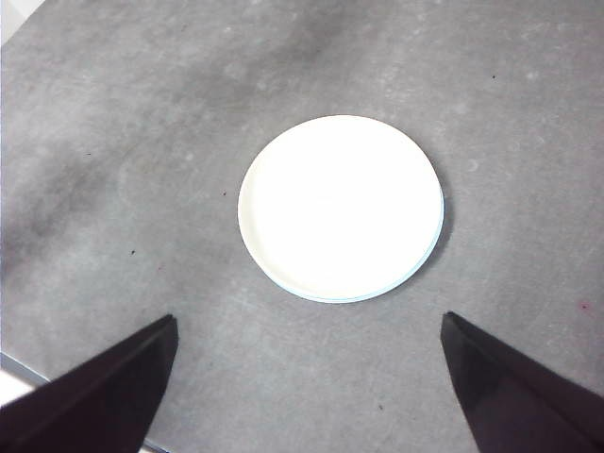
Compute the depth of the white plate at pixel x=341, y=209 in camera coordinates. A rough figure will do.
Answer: 45 cm
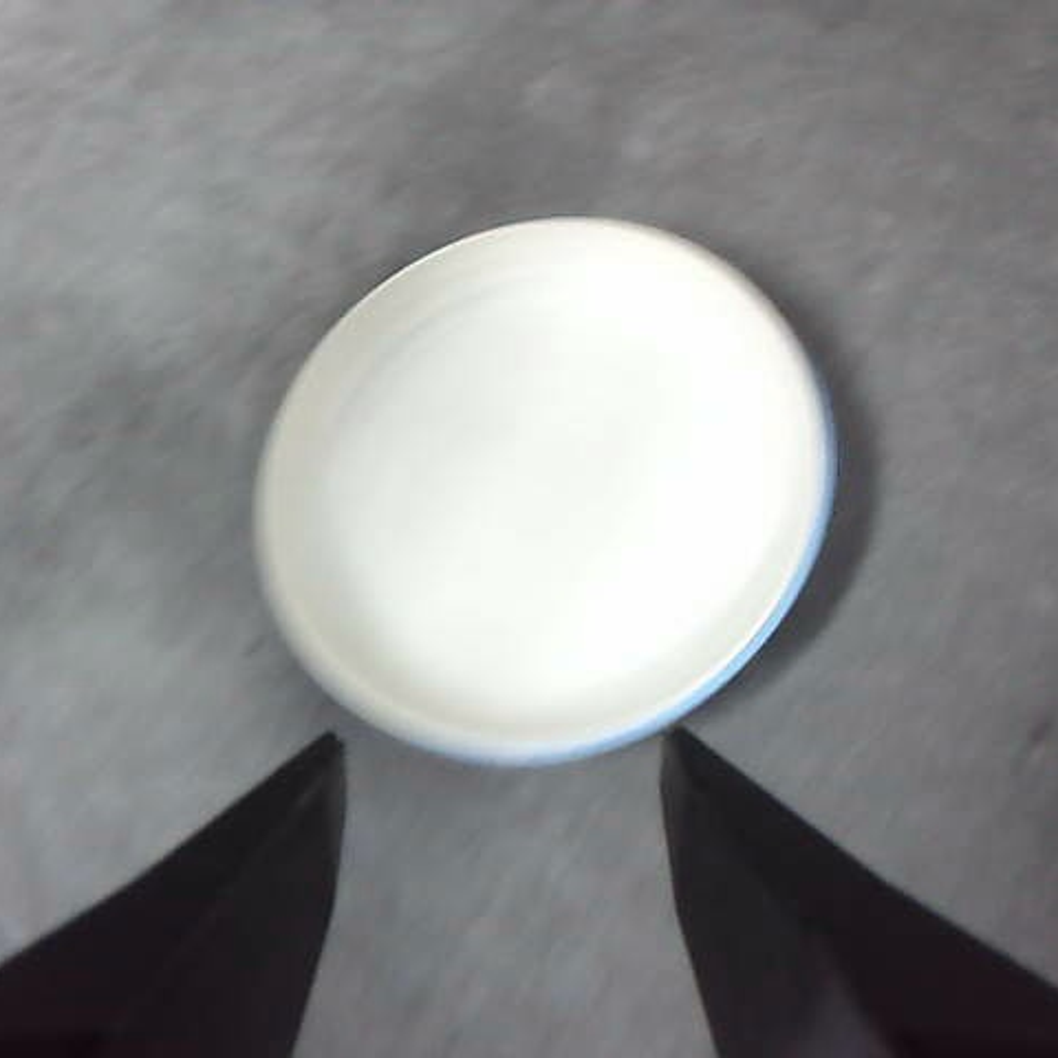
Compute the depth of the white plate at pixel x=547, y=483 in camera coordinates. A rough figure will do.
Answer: 37 cm
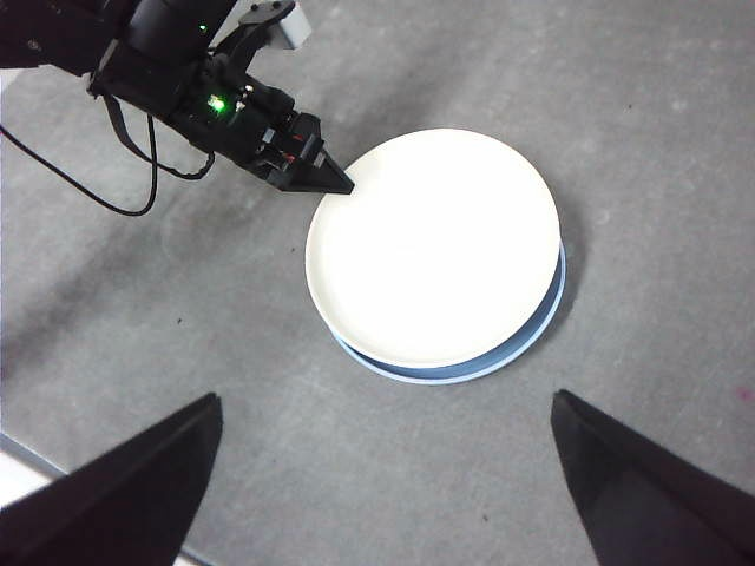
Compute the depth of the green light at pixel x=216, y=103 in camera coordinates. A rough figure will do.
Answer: 37 cm
